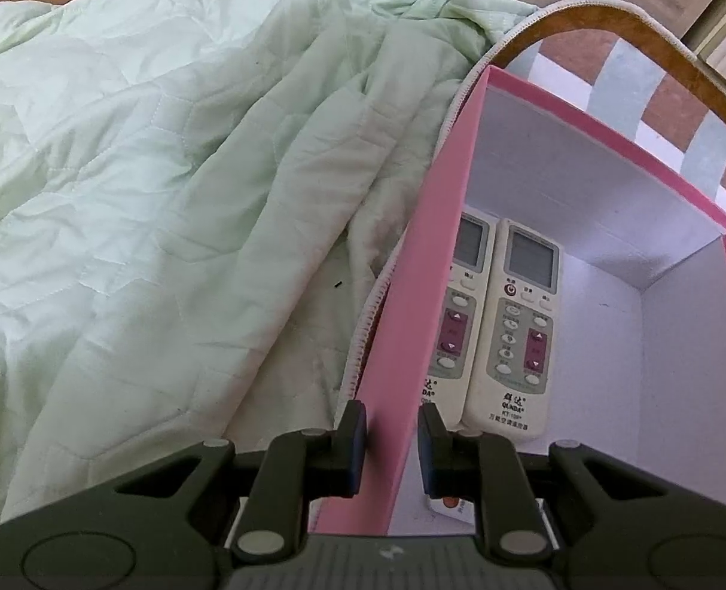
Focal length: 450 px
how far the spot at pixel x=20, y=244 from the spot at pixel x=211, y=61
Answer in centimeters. 18
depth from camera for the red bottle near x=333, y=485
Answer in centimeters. No red bottle in view.
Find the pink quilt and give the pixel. No pink quilt in this image.
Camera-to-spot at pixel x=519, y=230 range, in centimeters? 28
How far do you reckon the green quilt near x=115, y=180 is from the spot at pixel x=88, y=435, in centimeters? 16
